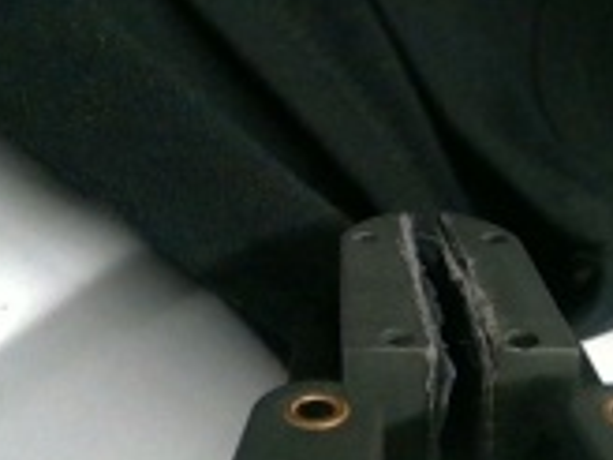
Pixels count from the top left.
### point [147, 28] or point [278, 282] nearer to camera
point [278, 282]

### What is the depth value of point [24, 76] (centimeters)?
roughly 9.9 centimetres

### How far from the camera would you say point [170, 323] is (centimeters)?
roughly 12.3 centimetres

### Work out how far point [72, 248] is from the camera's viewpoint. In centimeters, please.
roughly 12.6 centimetres

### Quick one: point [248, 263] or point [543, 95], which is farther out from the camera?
point [543, 95]

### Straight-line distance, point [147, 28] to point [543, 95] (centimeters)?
roughly 9.0 centimetres

